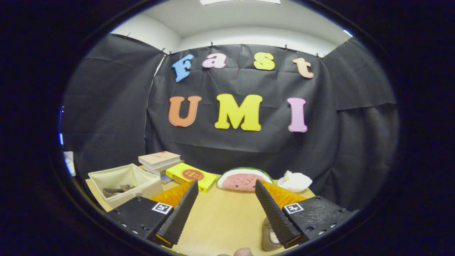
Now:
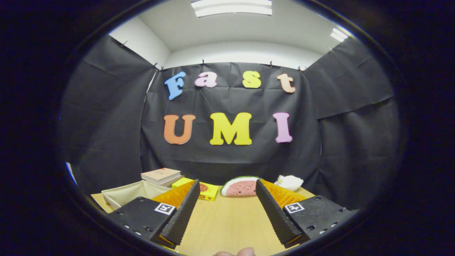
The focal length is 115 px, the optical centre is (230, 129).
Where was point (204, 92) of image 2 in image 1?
[212, 73]
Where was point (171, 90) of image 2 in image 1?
[178, 73]
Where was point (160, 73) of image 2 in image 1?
[168, 58]
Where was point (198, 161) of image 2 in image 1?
[200, 146]
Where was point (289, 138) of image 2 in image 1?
[304, 128]
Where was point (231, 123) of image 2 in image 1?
[239, 105]
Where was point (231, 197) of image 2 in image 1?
[227, 191]
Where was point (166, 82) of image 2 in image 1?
[174, 65]
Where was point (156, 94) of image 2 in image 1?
[163, 77]
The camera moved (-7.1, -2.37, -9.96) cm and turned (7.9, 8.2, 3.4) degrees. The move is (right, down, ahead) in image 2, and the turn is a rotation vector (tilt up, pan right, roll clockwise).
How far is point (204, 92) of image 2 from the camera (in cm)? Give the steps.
In image 1: (212, 73)
Lens distortion: too large to triangulate
Estimated depth ≈ 102.2 cm
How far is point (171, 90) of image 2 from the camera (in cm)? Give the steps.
In image 1: (178, 73)
Lens distortion: too large to triangulate
Estimated depth ≈ 103.3 cm
